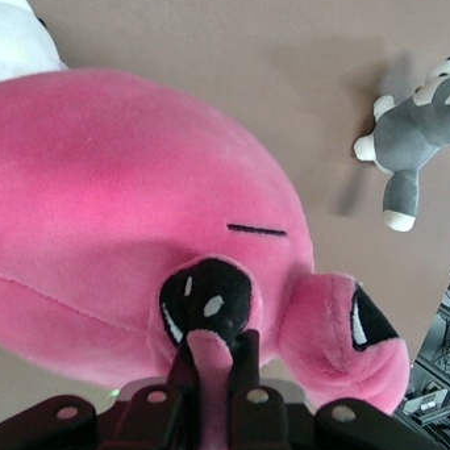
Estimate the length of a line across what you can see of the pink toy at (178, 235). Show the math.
Actual span ≈ 10.9 cm
Endpoints: (90, 381), (244, 128)
Span in the image = sqrt((244 - 90)^2 + (381 - 128)^2) = 296 px
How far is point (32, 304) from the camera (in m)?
0.163
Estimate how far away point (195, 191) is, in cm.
17.7
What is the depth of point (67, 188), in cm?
17.1
